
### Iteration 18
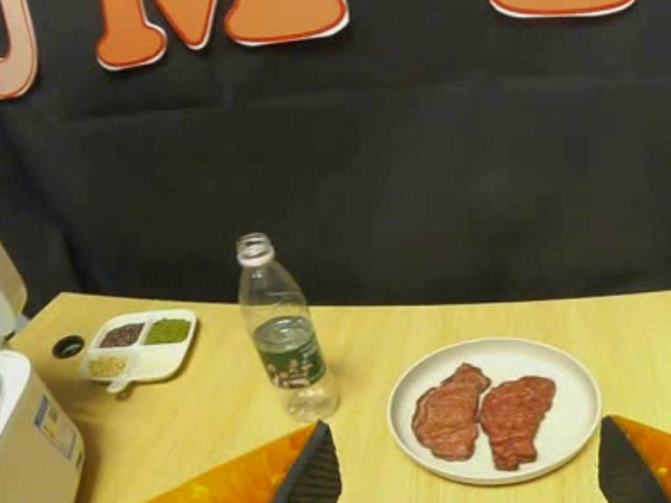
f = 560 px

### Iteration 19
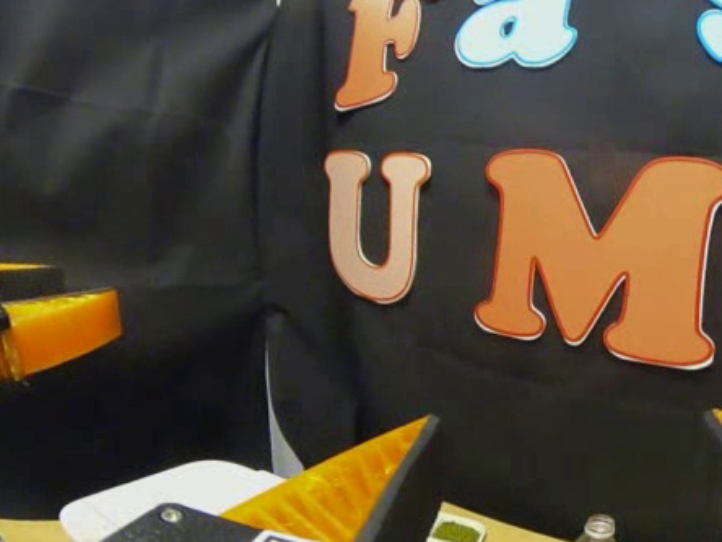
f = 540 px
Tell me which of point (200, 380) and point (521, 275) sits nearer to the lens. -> Point (521, 275)
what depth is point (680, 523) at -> 564 millimeters
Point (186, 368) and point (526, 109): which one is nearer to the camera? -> Point (526, 109)
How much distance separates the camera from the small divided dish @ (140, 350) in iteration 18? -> 687 millimeters
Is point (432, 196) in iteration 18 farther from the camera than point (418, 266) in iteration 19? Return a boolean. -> False
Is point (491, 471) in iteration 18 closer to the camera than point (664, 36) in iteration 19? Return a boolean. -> True
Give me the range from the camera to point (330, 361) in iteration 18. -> 628 millimeters
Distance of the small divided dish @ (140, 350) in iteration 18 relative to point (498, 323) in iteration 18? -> 465 millimeters
